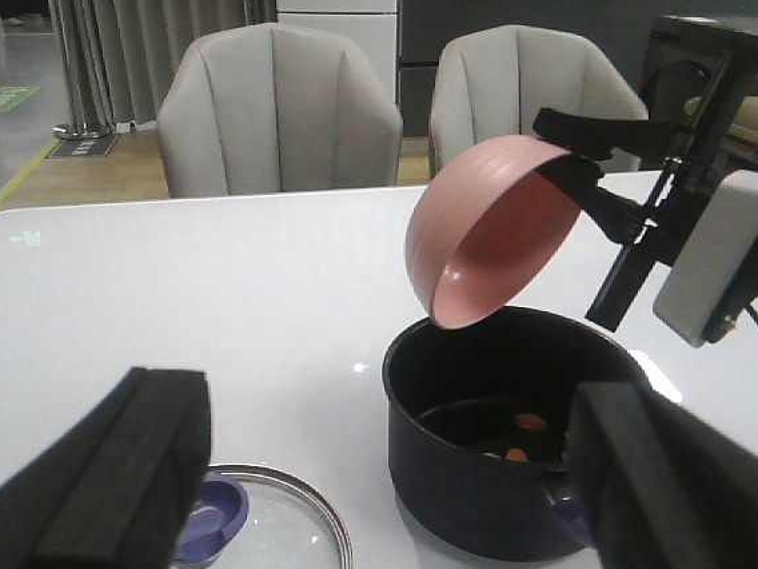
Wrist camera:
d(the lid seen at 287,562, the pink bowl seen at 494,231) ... 24.4 centimetres.
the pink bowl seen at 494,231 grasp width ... 11.2 centimetres.
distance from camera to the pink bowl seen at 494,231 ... 43.8 centimetres.
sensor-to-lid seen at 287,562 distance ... 39.7 centimetres.
